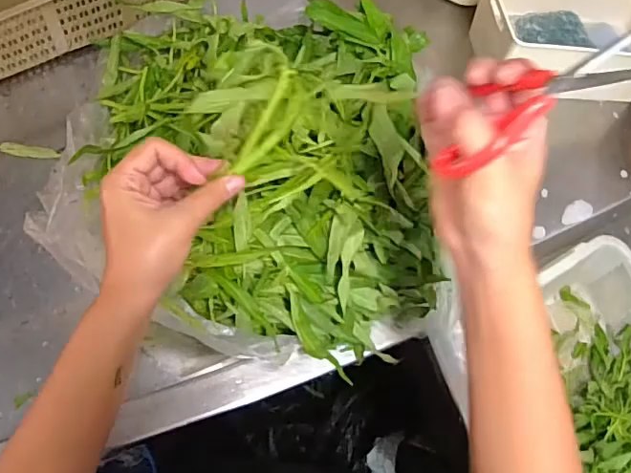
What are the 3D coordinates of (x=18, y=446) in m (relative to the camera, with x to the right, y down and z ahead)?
(-0.195, 0.142, 0.339)

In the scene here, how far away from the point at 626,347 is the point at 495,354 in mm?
585

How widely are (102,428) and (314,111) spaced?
328 mm

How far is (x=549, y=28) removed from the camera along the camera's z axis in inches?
27.74

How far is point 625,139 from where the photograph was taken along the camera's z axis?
2.409 ft

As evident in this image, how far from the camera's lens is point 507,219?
325 mm

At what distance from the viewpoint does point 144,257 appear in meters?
0.369

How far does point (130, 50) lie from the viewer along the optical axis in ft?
2.142

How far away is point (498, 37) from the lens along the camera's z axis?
0.646 meters

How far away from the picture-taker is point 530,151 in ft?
1.093

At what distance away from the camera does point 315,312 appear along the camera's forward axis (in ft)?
1.687

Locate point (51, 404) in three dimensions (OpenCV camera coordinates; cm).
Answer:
(-17.1, 11.2, 34.8)

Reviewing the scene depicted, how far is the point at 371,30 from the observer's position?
591 mm

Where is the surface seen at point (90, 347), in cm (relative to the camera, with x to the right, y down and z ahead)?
(-14.5, 7.3, 35.9)
